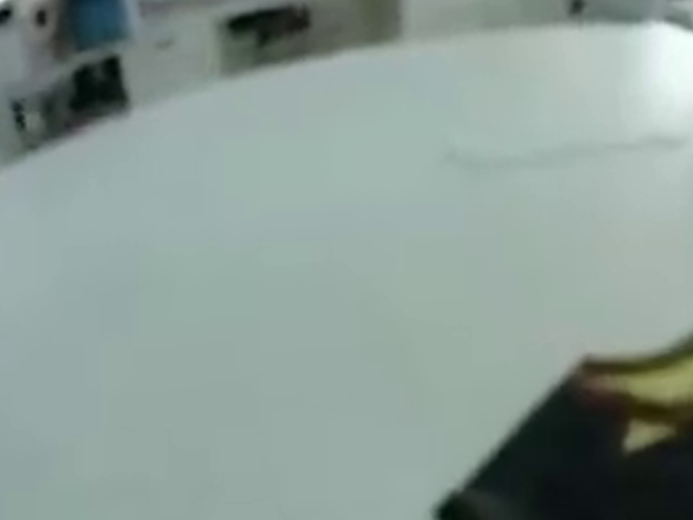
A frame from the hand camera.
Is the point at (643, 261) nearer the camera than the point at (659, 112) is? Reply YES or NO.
YES
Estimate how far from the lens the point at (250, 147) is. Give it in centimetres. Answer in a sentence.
From the lens, the point at (250, 147) is about 70.3 cm away.
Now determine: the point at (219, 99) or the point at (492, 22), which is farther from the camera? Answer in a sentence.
Of the pair the point at (219, 99) and the point at (492, 22), the one farther out is the point at (492, 22).
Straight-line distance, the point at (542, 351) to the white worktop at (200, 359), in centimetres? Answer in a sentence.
Measured point to point, the point at (542, 351) and the white worktop at (200, 359) are 23.8 cm apart.
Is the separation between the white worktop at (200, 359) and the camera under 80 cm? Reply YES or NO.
YES
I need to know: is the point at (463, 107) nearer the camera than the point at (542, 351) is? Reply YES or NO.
NO
